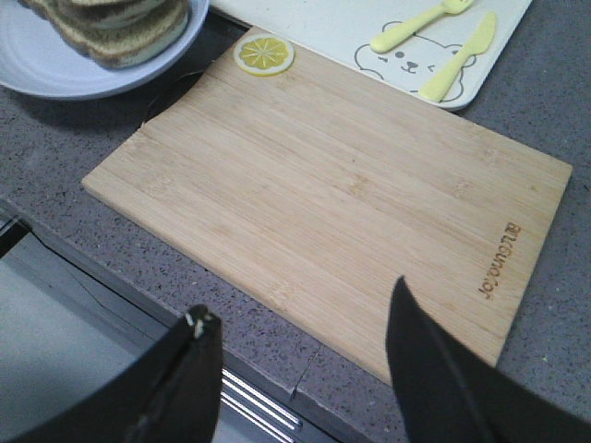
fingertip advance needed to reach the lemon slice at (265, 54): 14.6 in.
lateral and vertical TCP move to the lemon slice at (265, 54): 1.3 in to the left; 2.3 in up.
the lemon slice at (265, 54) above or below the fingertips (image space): Above.
